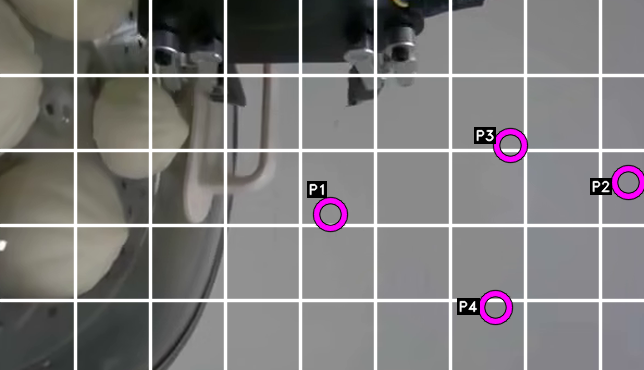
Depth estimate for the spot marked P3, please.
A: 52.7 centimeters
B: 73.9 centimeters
A
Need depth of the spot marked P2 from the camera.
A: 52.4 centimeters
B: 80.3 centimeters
A
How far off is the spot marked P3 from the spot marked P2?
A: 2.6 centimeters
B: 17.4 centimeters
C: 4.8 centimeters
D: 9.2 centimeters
B
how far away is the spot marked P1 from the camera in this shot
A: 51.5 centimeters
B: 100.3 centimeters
A
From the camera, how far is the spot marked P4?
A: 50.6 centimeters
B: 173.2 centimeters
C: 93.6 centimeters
A
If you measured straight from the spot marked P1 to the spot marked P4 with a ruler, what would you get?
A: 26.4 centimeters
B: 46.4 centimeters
A
